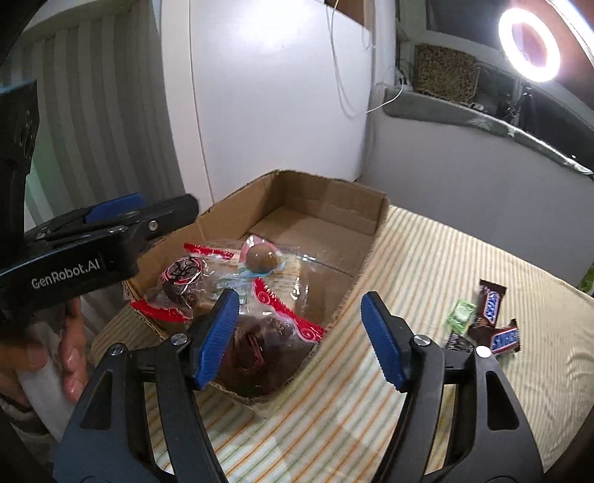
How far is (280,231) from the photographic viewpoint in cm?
29.2

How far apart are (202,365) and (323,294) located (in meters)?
0.167

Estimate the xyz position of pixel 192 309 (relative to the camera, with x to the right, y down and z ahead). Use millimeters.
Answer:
(-73, 51, 142)

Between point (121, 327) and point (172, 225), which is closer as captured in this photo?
point (172, 225)

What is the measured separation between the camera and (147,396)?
0.125m

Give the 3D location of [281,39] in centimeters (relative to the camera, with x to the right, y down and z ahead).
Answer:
(-2.6, -30.5, 25.8)

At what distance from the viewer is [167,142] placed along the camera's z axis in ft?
0.687

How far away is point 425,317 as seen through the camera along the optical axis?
0.626 ft

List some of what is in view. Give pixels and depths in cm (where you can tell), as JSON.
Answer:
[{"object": "brown ball-shaped sweet", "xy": [263, 257], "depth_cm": 18.3}, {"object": "striped tablecloth", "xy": [408, 297], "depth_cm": 21.1}, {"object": "open cardboard box", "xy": [327, 193], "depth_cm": 29.6}, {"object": "small green packet", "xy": [461, 315], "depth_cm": 18.4}, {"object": "ring light", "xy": [529, 45]}, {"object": "white wall panel", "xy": [267, 93], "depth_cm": 29.3}]

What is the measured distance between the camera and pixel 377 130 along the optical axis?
25.92 inches

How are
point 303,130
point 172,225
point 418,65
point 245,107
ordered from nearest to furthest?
point 172,225 → point 245,107 → point 303,130 → point 418,65

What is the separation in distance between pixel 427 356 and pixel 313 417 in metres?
0.116

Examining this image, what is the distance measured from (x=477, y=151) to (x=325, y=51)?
1.675 ft

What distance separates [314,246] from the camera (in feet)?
0.890

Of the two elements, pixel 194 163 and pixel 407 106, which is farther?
pixel 407 106

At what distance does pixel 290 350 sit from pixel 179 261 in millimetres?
112

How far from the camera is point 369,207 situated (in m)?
0.271

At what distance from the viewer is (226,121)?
256 mm
